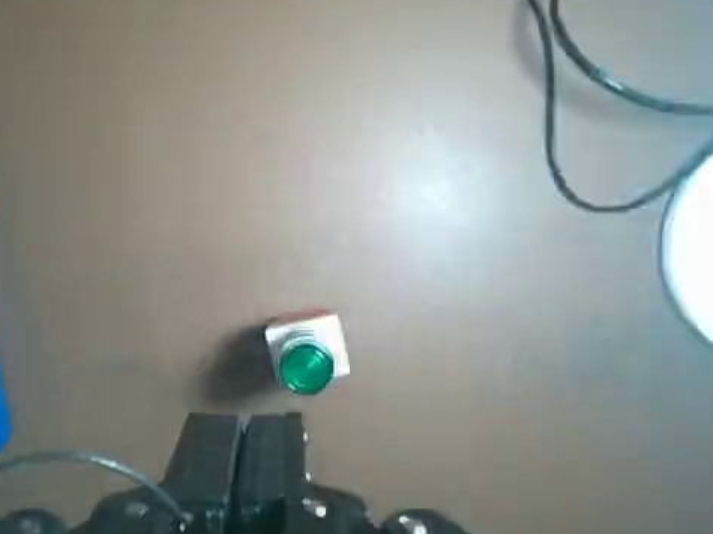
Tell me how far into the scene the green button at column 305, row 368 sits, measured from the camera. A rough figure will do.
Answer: The distance between the lens and the green button at column 305, row 368 is 25 centimetres.
